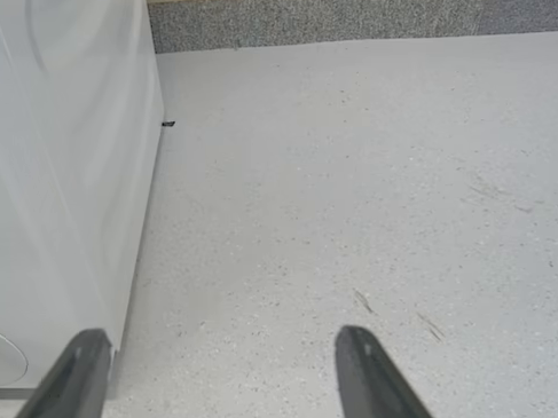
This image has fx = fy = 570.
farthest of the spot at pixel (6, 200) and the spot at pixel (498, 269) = the spot at pixel (498, 269)
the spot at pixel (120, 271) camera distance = 0.510 meters
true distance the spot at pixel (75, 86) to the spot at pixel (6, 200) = 0.123 meters
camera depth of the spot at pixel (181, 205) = 0.675 meters
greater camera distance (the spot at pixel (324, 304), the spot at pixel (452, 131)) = the spot at pixel (452, 131)
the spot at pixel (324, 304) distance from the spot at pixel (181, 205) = 0.218 meters
